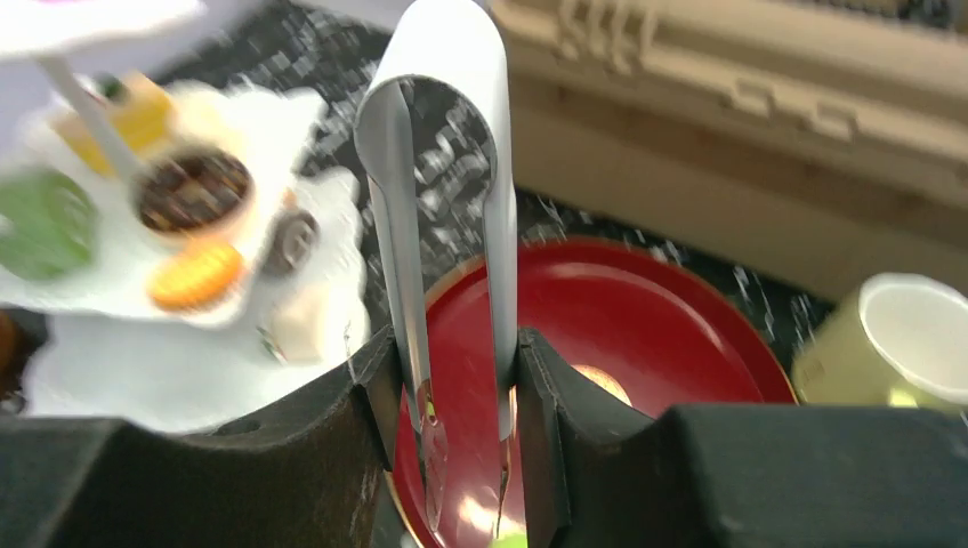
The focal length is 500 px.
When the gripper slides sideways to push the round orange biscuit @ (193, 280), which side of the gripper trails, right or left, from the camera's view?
right
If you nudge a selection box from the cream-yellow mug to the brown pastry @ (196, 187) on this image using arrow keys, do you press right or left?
left
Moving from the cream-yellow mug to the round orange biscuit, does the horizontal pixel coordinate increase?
no
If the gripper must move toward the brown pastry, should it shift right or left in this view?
left
